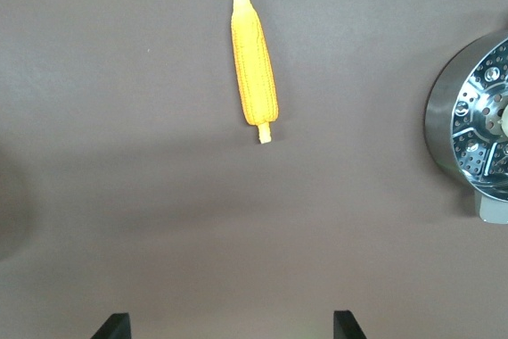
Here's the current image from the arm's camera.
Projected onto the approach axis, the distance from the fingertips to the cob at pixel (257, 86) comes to 33.3 cm.
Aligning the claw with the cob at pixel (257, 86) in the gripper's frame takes 1.5 cm to the right and 16.5 cm up.
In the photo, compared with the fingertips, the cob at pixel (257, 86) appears higher.
